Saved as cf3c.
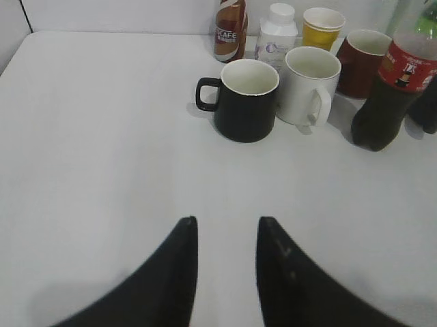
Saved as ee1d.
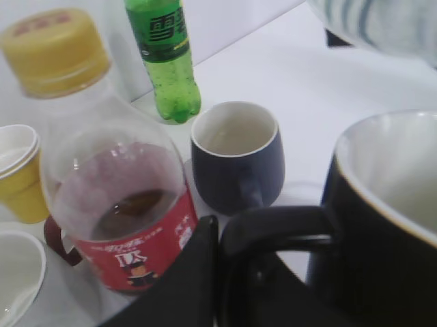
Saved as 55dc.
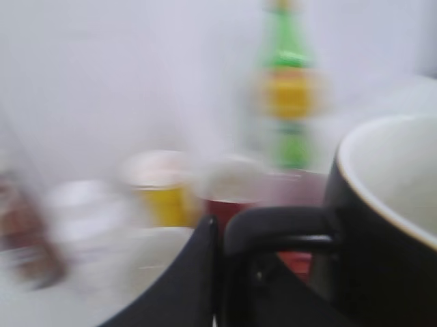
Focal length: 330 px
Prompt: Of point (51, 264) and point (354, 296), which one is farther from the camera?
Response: point (51, 264)

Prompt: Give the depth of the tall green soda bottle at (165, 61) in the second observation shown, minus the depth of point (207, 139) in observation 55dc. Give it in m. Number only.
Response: -0.141

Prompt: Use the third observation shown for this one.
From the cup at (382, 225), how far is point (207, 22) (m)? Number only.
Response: 0.417

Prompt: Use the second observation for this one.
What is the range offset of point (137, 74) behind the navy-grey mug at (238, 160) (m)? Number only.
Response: 0.228

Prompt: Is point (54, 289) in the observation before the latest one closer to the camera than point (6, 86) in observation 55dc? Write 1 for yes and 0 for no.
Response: 1

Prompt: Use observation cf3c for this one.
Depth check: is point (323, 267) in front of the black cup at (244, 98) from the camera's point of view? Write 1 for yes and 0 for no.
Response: 1

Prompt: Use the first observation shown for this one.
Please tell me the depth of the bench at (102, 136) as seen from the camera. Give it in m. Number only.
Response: 0.474

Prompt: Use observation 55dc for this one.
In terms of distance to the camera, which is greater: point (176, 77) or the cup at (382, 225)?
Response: point (176, 77)

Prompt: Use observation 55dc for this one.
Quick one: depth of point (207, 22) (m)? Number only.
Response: 0.440

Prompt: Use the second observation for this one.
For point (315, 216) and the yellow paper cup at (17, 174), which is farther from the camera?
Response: yellow paper cup at (17, 174)

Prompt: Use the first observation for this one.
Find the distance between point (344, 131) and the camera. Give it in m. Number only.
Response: 0.510

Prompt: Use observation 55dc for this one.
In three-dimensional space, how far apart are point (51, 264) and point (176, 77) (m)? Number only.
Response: 0.268

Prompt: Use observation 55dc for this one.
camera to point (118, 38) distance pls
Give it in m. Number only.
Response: 0.397

